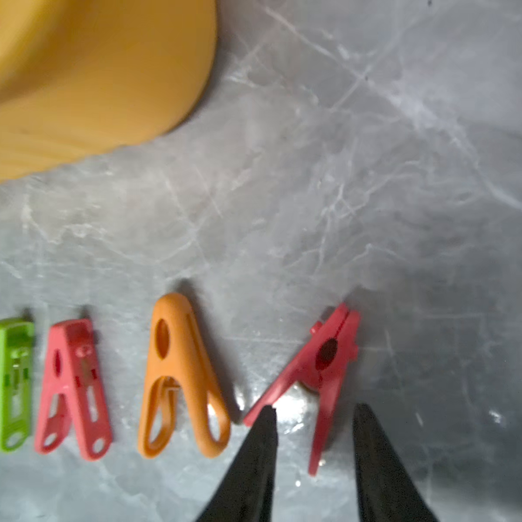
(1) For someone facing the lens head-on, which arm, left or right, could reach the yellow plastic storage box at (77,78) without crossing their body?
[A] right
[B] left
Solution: A
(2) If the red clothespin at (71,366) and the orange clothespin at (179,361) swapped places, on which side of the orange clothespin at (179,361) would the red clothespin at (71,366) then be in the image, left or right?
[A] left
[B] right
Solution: B
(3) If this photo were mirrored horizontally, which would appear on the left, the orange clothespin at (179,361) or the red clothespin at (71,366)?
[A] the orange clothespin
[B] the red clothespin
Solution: A
